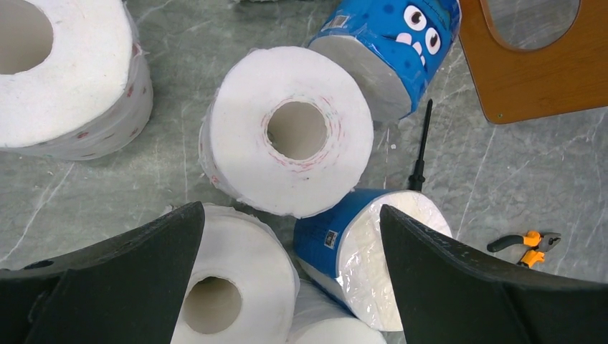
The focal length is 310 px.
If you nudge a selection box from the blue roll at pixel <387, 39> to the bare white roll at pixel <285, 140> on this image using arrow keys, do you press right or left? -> left
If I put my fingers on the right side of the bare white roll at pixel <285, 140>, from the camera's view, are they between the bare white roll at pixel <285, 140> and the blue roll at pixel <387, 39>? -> yes
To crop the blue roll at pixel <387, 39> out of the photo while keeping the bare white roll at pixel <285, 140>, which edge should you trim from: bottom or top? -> top
